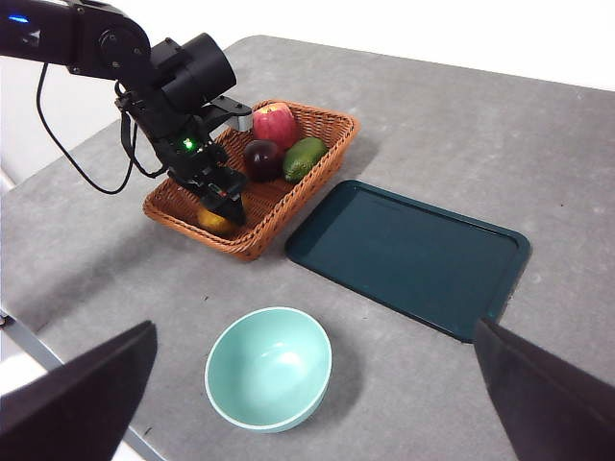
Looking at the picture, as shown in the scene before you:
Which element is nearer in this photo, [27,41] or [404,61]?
[27,41]

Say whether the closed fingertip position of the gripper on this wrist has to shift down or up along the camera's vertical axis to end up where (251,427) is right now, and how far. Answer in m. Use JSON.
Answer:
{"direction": "down", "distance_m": 0.138}

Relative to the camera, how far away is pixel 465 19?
75.1 centimetres

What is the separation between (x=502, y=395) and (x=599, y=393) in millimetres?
28

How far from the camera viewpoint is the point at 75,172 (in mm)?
762

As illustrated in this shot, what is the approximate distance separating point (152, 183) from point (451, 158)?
1.544ft

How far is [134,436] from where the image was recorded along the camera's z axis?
43.8cm

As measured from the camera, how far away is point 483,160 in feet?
2.047

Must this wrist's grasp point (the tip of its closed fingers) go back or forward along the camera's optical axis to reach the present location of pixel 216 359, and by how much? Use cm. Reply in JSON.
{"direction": "forward", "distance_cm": 30.1}

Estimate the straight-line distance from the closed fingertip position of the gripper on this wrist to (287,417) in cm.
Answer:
32.4

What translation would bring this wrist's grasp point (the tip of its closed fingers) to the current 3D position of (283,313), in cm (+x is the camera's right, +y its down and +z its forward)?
(-3.3, 5.7, 32.1)

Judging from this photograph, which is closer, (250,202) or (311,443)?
(311,443)

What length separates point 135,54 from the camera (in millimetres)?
406

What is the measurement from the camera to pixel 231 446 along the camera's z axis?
0.415 m

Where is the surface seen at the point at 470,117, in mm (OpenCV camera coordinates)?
(249, -180, 698)

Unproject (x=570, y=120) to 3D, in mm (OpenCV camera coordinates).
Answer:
(383, -164, 654)

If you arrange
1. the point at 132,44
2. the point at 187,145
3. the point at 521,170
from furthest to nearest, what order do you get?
the point at 521,170 > the point at 187,145 > the point at 132,44

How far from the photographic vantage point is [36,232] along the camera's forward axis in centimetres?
66.7

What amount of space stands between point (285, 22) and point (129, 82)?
25.65 inches

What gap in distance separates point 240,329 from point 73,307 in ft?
0.858

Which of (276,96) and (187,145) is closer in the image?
(187,145)

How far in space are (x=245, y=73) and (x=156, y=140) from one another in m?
0.504

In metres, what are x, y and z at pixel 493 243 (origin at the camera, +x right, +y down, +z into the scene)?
(0.213, 0.017, 0.519)

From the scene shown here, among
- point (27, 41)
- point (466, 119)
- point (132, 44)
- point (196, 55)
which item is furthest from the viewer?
point (466, 119)

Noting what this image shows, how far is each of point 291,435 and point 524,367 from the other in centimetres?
36.4

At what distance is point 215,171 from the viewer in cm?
51.7

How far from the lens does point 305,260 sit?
1.791 feet
